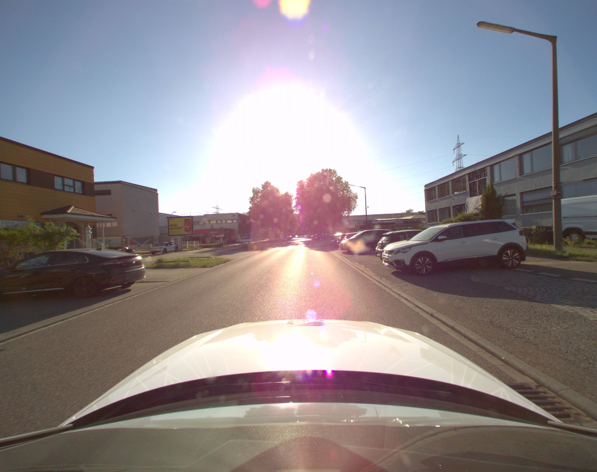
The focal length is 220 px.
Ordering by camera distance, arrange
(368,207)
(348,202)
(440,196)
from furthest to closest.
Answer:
(348,202)
(368,207)
(440,196)

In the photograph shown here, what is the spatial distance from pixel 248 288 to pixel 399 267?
501cm

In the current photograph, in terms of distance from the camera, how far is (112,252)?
7.63m

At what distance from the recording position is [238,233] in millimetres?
64521

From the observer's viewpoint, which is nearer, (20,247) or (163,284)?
(163,284)

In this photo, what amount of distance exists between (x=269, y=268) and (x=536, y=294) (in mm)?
8991

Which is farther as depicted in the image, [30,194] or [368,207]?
[368,207]

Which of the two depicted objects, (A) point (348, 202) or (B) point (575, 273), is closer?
(B) point (575, 273)

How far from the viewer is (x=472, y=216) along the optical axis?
19978 mm

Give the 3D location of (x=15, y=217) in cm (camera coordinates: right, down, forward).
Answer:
(-2013, -115, 1566)

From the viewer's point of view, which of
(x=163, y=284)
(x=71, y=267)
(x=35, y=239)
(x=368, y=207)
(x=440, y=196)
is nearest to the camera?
(x=71, y=267)

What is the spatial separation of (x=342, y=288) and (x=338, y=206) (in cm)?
6034

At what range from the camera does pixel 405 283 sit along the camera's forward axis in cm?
657

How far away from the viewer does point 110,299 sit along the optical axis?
6.63m

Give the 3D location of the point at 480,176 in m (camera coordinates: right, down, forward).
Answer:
(18.07, -5.82, 22.66)

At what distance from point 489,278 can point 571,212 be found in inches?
433

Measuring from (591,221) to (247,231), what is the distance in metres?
71.4

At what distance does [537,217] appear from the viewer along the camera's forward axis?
17217mm

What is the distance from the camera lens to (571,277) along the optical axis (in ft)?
19.0

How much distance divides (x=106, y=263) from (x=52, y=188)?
736 inches

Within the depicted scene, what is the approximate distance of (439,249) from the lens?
24.2 feet

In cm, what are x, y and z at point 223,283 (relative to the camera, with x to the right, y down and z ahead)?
(-277, 169, 777)

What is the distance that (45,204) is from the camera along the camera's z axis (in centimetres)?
1745
